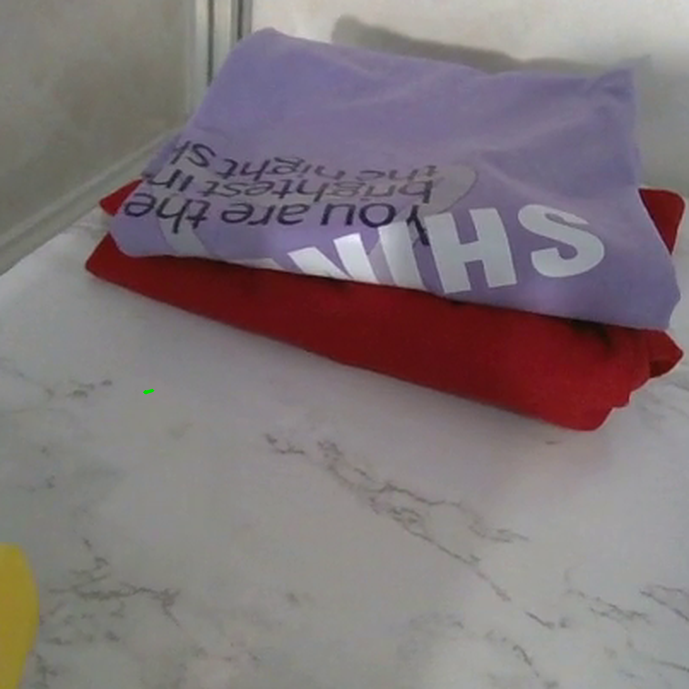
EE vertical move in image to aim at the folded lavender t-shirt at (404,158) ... Up
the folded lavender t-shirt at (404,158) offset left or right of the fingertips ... 1.2 cm to the right
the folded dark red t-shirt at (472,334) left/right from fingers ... 3.6 cm to the right
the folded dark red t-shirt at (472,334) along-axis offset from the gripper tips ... 15.7 cm
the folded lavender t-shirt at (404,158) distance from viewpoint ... 29.2 cm
